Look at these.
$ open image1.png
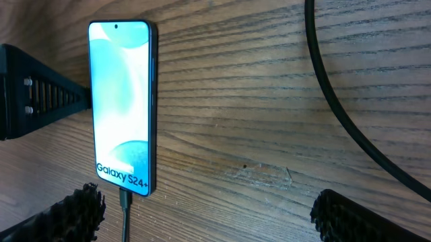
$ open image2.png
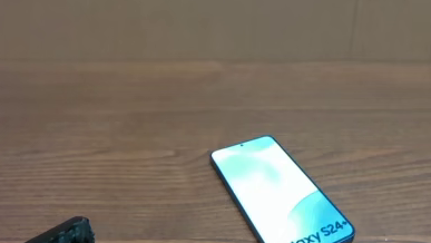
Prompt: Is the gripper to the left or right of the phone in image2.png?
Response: left

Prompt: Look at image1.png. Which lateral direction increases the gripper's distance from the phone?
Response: right

